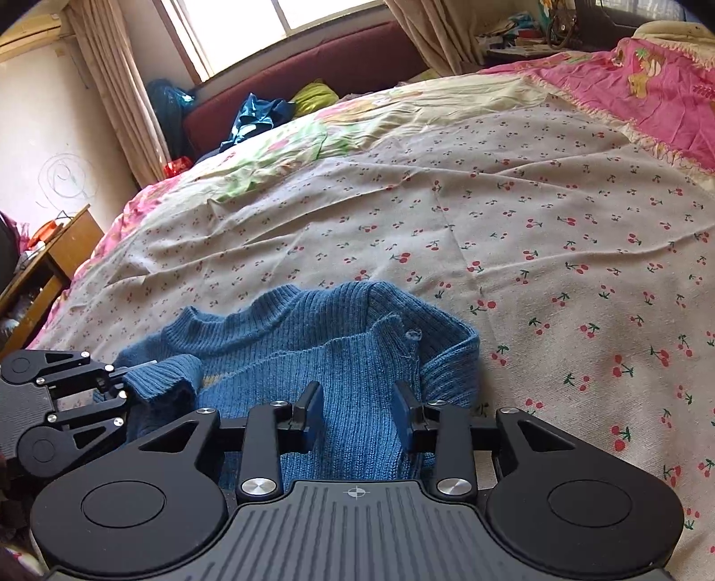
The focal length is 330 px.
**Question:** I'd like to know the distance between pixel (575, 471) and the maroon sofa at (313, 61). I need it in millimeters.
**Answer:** 2167 mm

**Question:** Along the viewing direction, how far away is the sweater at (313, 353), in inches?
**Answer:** 8.1 in

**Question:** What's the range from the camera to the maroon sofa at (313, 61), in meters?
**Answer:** 1.579 m

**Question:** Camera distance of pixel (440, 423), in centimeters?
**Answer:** 8.3 cm

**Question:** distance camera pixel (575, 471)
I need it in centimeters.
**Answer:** 5.4 cm

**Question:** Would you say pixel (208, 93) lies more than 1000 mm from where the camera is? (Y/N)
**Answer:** Y

